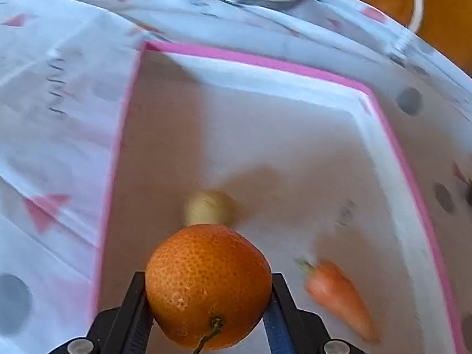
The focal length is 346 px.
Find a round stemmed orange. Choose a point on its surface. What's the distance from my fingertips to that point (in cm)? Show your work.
Where the fingertips would meet: at (205, 280), depth ≈ 13.1 cm
Round stemmed orange: at (209, 285), depth ≈ 9.4 cm
Ahead = object depth - fingertip depth = 9.4 - 13.1 = -3.7 cm
Right of the fingertips ≈ 0.1 cm
Down from the fingertips ≈ -0.8 cm
Straight-line distance = √(ahead² + right² + down²) = √((-3.7)² + 0.1² + (-0.8)²) = 3.8 cm
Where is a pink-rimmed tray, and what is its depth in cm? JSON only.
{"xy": [377, 168], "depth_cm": 24.0}
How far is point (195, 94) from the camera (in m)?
0.242
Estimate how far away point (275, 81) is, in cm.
25.4
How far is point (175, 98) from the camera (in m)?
0.236
